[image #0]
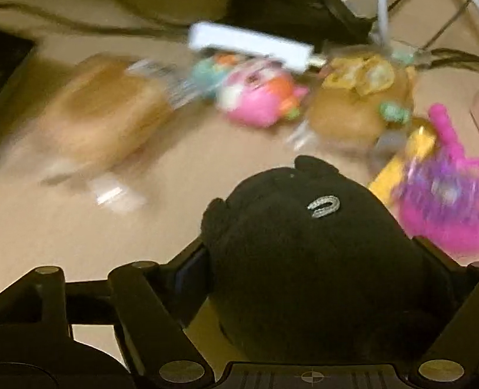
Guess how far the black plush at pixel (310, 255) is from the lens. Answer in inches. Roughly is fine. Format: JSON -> {"value_in": 5}
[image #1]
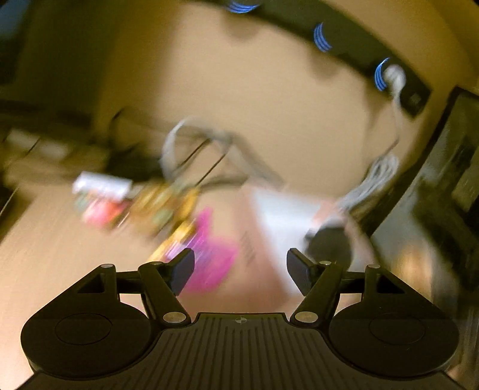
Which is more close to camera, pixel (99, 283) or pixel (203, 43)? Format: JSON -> {"value": "pixel (99, 283)"}
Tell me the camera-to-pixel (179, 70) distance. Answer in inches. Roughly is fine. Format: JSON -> {"value_in": 12}
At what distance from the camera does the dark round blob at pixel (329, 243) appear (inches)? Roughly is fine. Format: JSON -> {"value_in": 12}
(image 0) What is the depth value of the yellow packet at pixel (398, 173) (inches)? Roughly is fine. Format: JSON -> {"value_in": 10}
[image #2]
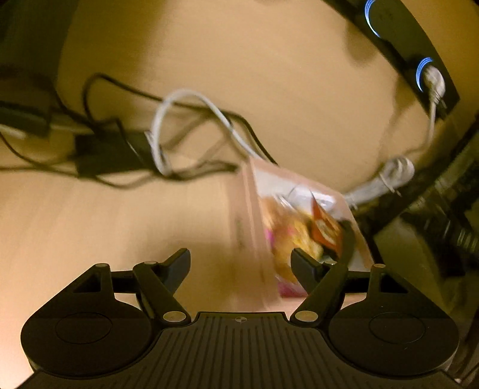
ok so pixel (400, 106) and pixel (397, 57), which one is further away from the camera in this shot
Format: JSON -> {"value": "pixel (400, 106)"}
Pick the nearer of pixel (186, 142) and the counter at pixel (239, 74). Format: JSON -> {"value": "counter at pixel (239, 74)"}
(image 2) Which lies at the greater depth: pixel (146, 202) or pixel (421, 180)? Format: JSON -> {"value": "pixel (421, 180)"}
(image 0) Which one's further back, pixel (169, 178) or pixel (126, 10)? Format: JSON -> {"value": "pixel (126, 10)"}
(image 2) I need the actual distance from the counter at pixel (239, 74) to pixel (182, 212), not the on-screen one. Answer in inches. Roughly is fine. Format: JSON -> {"value_in": 7}
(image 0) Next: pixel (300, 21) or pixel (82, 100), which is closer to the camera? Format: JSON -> {"value": "pixel (82, 100)"}
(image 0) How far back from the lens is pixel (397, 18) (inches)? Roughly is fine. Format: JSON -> {"value_in": 14}
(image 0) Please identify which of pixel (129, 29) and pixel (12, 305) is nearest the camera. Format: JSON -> {"value": "pixel (12, 305)"}
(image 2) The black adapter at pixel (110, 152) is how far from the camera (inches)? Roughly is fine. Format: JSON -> {"value_in": 9}
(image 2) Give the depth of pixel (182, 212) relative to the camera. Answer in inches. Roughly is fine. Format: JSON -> {"value_in": 10}
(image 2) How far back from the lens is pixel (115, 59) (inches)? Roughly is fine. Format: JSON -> {"value_in": 8}
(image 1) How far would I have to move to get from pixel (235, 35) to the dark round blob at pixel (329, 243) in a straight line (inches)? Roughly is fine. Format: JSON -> {"value_in": 14}
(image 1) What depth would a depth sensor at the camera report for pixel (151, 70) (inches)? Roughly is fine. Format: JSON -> {"value_in": 12}
